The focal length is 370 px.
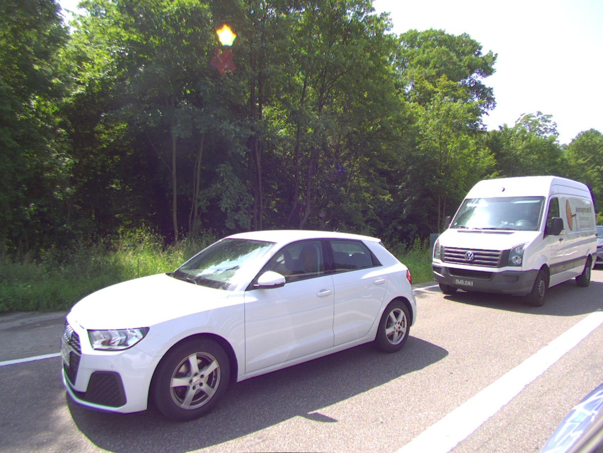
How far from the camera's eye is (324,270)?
203 inches

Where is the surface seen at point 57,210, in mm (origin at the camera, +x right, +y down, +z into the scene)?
(-8133, -515, 12142)

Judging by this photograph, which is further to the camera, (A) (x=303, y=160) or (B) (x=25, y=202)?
(A) (x=303, y=160)

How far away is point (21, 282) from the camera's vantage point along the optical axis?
24.6 ft

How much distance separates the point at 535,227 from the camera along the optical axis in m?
7.27

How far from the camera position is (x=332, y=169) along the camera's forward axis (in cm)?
1940

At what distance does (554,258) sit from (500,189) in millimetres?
1754

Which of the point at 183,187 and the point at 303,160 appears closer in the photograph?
the point at 183,187

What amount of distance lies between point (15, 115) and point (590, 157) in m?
58.2

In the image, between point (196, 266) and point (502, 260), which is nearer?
point (196, 266)

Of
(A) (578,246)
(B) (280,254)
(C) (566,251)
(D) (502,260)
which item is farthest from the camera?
(A) (578,246)

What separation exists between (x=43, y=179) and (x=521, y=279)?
13.2 metres

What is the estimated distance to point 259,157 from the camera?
1897 cm

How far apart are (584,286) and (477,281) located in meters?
4.32

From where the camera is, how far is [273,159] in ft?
69.3

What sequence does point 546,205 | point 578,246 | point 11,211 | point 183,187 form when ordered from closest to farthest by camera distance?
point 546,205 < point 578,246 < point 11,211 < point 183,187

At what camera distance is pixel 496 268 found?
7.04 meters

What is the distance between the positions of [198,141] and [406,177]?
20500 millimetres

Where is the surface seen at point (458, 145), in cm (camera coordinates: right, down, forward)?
(1133, -565, 2748)

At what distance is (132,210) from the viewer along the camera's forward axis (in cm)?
1506

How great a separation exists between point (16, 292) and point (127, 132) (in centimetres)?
884

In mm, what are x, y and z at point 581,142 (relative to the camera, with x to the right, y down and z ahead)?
(40317, -11608, 55598)

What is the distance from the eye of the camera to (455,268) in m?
7.81
